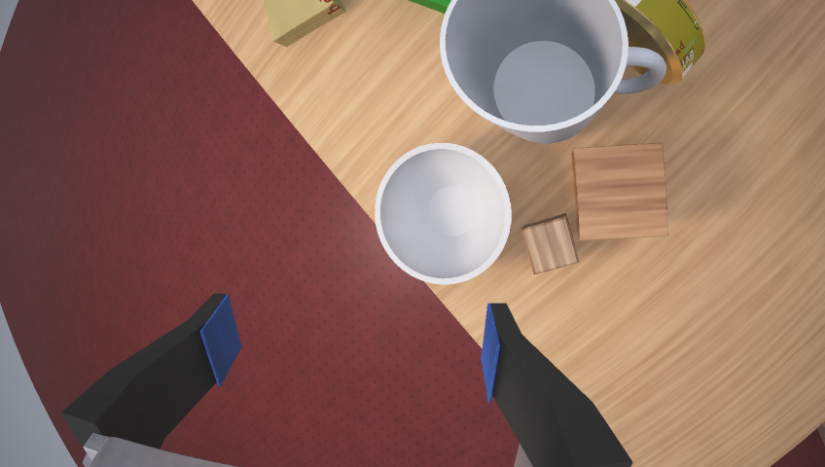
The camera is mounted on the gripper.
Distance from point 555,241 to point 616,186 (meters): 0.058 m
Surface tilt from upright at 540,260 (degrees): 90°
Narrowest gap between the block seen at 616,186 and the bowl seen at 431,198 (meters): 0.044 m
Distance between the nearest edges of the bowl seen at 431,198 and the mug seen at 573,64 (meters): 0.024 m
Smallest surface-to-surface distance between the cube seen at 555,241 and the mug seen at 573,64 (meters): 0.050 m
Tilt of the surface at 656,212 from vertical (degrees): 90°
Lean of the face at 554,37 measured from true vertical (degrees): 4°
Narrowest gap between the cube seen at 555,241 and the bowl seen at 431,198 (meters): 0.007 m
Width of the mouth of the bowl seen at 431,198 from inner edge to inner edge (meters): 0.090 m
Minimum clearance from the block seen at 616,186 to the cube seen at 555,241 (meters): 0.004 m
